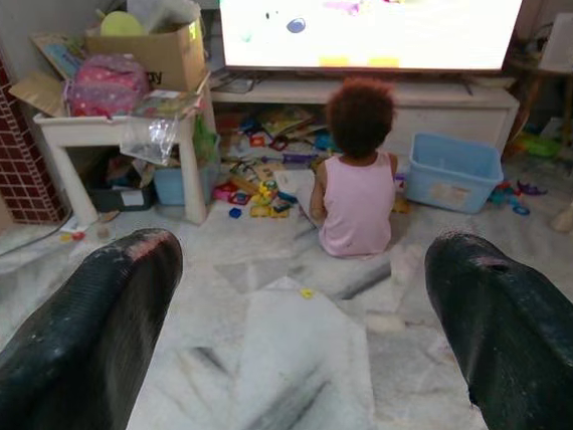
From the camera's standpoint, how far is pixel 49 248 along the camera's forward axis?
131.4 centimetres

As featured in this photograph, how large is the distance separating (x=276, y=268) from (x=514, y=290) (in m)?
1.179

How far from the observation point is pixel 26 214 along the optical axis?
138.2 cm

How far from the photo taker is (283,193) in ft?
5.008

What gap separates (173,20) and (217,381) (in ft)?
3.509

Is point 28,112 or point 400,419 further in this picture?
point 28,112

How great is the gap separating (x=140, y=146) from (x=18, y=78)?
44.4cm

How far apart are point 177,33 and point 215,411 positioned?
1033 millimetres

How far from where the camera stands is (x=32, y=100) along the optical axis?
1.198 metres

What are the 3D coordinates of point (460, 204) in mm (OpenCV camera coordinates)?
(604, -37, 1433)

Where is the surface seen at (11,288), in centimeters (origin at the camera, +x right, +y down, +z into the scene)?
(-79.6, 21.4, 117.0)

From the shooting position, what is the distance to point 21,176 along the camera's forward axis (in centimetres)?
130.0

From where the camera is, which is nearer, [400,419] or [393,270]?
[400,419]

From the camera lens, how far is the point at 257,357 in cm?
98.9

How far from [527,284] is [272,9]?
1.714 m

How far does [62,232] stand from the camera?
1.377 m

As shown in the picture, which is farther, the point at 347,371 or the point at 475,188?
the point at 475,188

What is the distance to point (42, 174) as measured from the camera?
132.0 cm

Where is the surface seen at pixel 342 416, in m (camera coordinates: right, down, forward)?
(0.120, 0.433, 0.876)

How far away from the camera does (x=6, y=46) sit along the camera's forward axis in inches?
46.94
